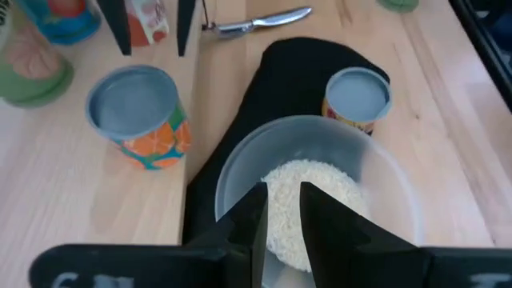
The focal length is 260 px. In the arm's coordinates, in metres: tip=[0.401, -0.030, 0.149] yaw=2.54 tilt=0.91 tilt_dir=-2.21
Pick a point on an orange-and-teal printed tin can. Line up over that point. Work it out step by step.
Orange-and-teal printed tin can: at (134, 109)
Spot straight below the gripper: (262, 254)
Error right in the picture ≈ -0.100 m
Error up in the picture ≈ 0.083 m
Picture right, in the arm's axes = (cos(yaw), sin(yaw)) = (cos(2.54), sin(2.54)) = (-0.824, 0.566)
Picture up, in the arm's axes = (-sin(yaw), cos(yaw)) = (-0.566, -0.824)
Move = error right × picture right + error up × picture up = -0.100 × (-0.824, 0.566) + 0.083 × (-0.566, -0.824) = (0.035, -0.125) m
Goal = tip + move = (0.401, -0.030) + (0.035, -0.125) = (0.436, -0.155) m
Length of the move = √(0.035² + (-0.125)²) = 0.130 m
Lined up already (within 0.02 m)? 0.130 ≥ 0.02, so no
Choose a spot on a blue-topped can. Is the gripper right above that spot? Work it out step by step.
Blue-topped can: at (66, 19)
Spot straight below the gripper: (262, 254)
Error right in the picture ≈ -0.205 m
Error up in the picture ≈ 0.211 m
Picture right, in the arm's axes = (cos(yaw), sin(yaw)) = (cos(2.54), sin(2.54)) = (-0.824, 0.566)
Picture up, in the arm's axes = (-sin(yaw), cos(yaw)) = (-0.566, -0.824)
Move = error right × picture right + error up × picture up = -0.205 × (-0.824, 0.566) + 0.211 × (-0.566, -0.824) = (0.049, -0.290) m
Goal = tip + move = (0.401, -0.030) + (0.049, -0.290) = (0.450, -0.320) m
Length of the move = √(0.049² + (-0.290)²) = 0.294 m
Lined up (within 0.02 m)? 0.294 ≥ 0.02, so no
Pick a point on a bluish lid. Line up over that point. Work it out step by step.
Bluish lid: at (358, 91)
Spot straight below the gripper: (262, 254)
Error right in the picture ≈ 0.097 m
Error up in the picture ≈ 0.148 m
Picture right, in the arm's axes = (cos(yaw), sin(yaw)) = (cos(2.54), sin(2.54)) = (-0.824, 0.566)
Picture up, in the arm's axes = (-sin(yaw), cos(yaw)) = (-0.566, -0.824)
Move = error right × picture right + error up × picture up = 0.097 × (-0.824, 0.566) + 0.148 × (-0.566, -0.824) = (-0.164, -0.067) m
Goal = tip + move = (0.401, -0.030) + (-0.164, -0.067) = (0.237, -0.097) m
Length of the move = √((-0.164)² + (-0.067)²) = 0.177 m
Lined up already (within 0.02 m)? 0.177 ≥ 0.02, so no
